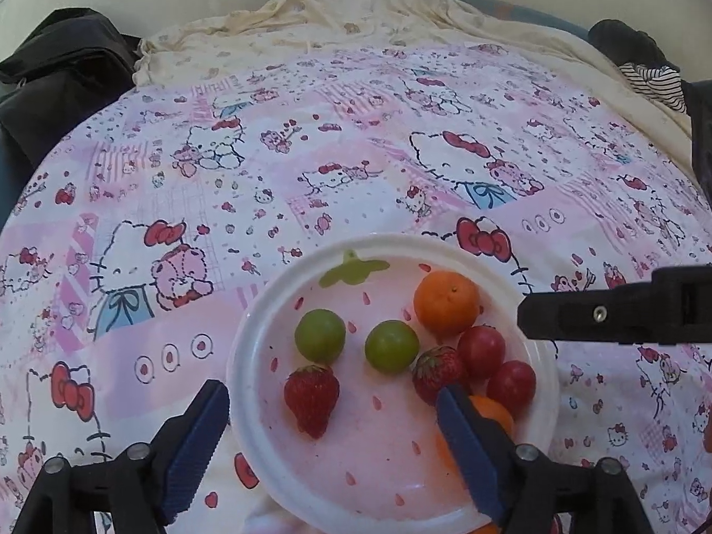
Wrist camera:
Which sits closer to the frame's left border: the strawberry at (310, 391) or the orange at (447, 299)?
the strawberry

If you swept your eyes up from the bottom edge of the picture, which of the orange at (447, 299) or the strawberry at (310, 391) would you come to first?
the strawberry

If you stood in front of the camera looking at it, would the red round fruit at (511, 386) be on your left?
yes

If your gaze crosses the photo side to side and lands on the orange at (447, 299) later than the strawberry at (310, 391), which edge is it heading toward, left or right?
right

